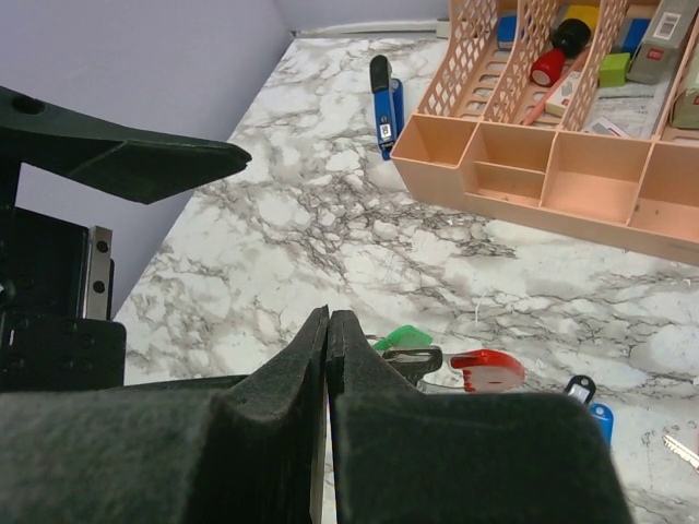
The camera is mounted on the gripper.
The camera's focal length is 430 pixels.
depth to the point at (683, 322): 38.0 centimetres
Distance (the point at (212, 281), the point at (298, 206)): 16.9 centimetres
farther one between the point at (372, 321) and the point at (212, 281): The point at (212, 281)
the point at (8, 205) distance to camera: 16.6 centimetres
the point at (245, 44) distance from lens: 80.1 centimetres
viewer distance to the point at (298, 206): 63.2 centimetres
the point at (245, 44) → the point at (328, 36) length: 15.7 centimetres
